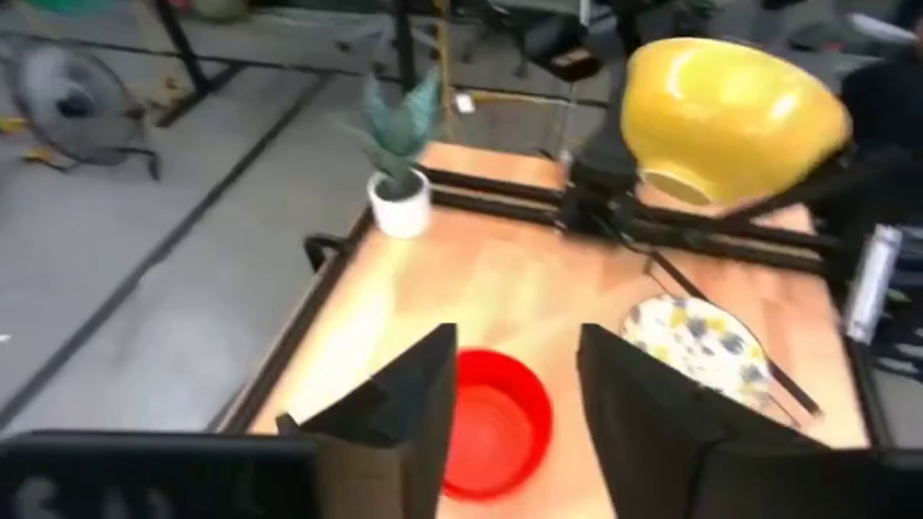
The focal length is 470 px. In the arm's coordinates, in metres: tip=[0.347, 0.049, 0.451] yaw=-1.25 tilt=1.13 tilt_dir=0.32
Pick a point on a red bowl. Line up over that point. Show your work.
Red bowl: at (501, 423)
Going straight down, the gripper lands: below the picture
Gap right in the picture ≈ 0.020 m
Gap up in the picture ≈ 0.123 m
Picture right, in the arm's axes = (cos(yaw), sin(yaw)) = (cos(-1.25), sin(-1.25)) = (0.315, -0.949)
Picture up, in the arm's axes = (-sin(yaw), cos(yaw)) = (0.949, 0.315)
Move = gap right · picture right + gap up · picture up = 0.020 · (0.315, -0.949) + 0.123 · (0.949, 0.315) = (0.123, 0.020) m
Goal = tip + move = (0.347, 0.049) + (0.123, 0.020) = (0.470, 0.069) m
Distance to move = √(0.123² + 0.020²) = 0.125 m
Lined up before moving (within 0.02 m)? 0.125 ≥ 0.02, so no
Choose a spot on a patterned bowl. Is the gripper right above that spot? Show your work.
Patterned bowl: at (681, 329)
Going straight down, the gripper lands: below the picture
Gap right in the picture ≈ 0.193 m
Gap up in the picture ≈ 0.204 m
Picture right, in the arm's axes = (cos(yaw), sin(yaw)) = (cos(-1.25), sin(-1.25)) = (0.315, -0.949)
Picture up, in the arm's axes = (-sin(yaw), cos(yaw)) = (0.949, 0.315)
Move = gap right · picture right + gap up · picture up = 0.193 · (0.315, -0.949) + 0.204 · (0.949, 0.315) = (0.254, -0.119) m
Goal = tip + move = (0.347, 0.049) + (0.254, -0.119) = (0.601, -0.070) m
Distance to move = √(0.254² + (-0.119)²) = 0.280 m
Lined up (within 0.02 m)? 0.280 ≥ 0.02, so no
